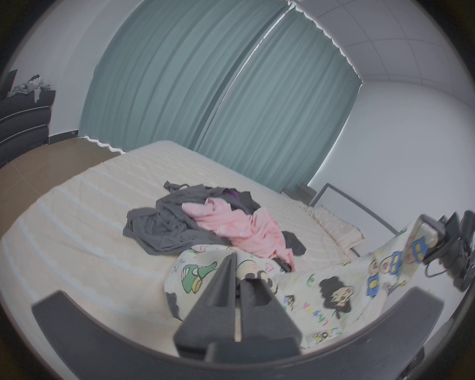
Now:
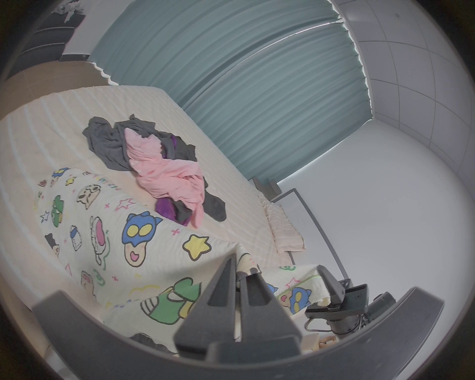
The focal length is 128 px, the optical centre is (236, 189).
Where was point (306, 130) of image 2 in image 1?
[314, 123]
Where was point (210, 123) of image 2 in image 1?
[226, 155]
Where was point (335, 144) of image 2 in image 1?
[344, 124]
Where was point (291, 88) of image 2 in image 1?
[286, 91]
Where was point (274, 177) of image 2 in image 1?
[302, 179]
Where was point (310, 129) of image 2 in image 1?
[317, 121]
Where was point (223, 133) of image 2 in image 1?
[242, 160]
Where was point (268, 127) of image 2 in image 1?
[281, 136]
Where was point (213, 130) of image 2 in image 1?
[231, 160]
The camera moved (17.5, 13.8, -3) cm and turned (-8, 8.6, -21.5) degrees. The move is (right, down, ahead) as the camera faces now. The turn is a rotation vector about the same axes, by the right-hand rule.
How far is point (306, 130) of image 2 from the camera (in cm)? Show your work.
Same point in image 1: (314, 123)
Lens distortion: too large to triangulate
Depth by eye ≈ 156.0 cm
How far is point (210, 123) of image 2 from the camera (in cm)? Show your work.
Same point in image 1: (226, 155)
Lens distortion: too large to triangulate
Depth by eye ≈ 139.5 cm
